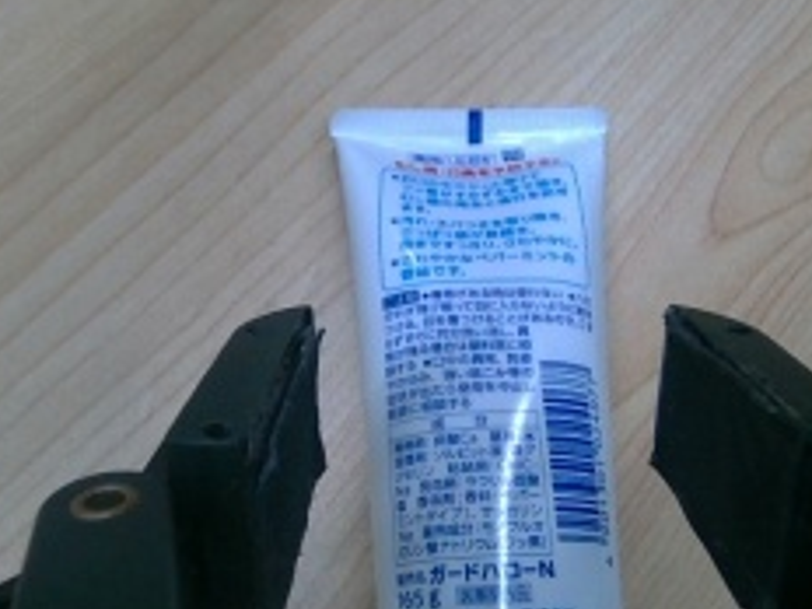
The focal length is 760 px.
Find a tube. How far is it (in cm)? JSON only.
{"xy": [481, 428], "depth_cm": 13.0}
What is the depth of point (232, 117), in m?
0.180
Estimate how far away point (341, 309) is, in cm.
16.7
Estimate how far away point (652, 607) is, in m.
0.150
